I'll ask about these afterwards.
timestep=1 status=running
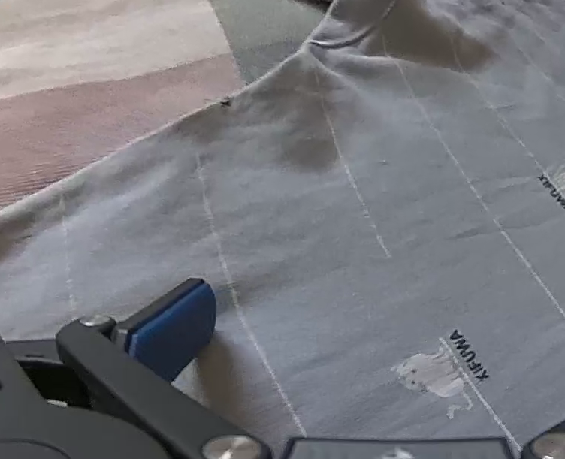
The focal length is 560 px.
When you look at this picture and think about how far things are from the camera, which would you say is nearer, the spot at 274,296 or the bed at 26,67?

The spot at 274,296.

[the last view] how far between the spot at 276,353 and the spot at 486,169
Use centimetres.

Approximately 11.1 centimeters.

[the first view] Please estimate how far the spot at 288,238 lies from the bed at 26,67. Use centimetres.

Approximately 13.1 centimeters.

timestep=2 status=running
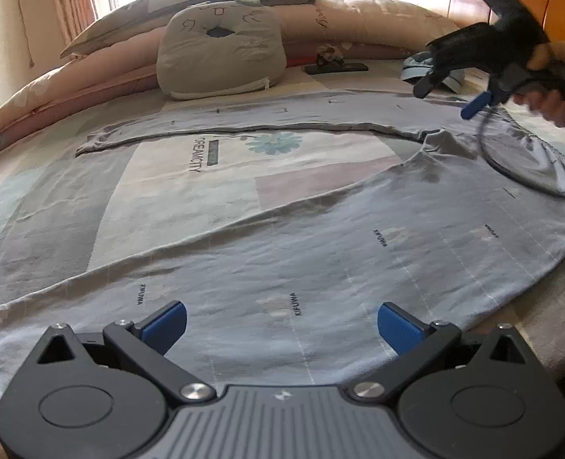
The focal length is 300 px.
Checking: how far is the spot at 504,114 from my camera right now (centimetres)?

Approximately 41.4 centimeters.

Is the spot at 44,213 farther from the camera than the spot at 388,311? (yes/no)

Yes.

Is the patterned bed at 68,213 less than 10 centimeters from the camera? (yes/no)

No.

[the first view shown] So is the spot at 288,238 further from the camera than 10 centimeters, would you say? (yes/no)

Yes.

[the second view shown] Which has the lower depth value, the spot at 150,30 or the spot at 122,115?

The spot at 122,115.

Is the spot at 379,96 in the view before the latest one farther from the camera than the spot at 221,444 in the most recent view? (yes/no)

Yes.

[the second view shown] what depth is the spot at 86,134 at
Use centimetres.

Approximately 53.3 centimeters.

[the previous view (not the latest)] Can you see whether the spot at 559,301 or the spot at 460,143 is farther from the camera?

The spot at 460,143.

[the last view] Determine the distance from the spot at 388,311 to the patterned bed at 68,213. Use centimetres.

Approximately 36.4 centimeters.

